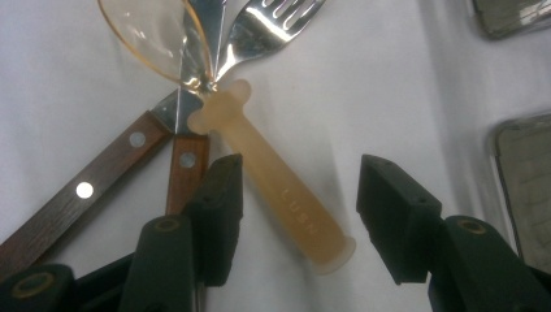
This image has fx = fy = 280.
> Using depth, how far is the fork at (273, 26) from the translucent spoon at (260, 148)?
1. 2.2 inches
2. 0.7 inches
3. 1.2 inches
1
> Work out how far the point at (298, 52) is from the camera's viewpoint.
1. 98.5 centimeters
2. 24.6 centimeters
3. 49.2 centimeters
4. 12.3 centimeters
4
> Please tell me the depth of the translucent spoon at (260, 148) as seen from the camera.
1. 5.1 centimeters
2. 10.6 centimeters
2
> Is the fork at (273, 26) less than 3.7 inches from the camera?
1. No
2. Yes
1
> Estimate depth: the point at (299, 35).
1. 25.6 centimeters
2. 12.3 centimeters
2
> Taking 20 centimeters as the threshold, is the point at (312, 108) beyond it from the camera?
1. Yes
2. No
2
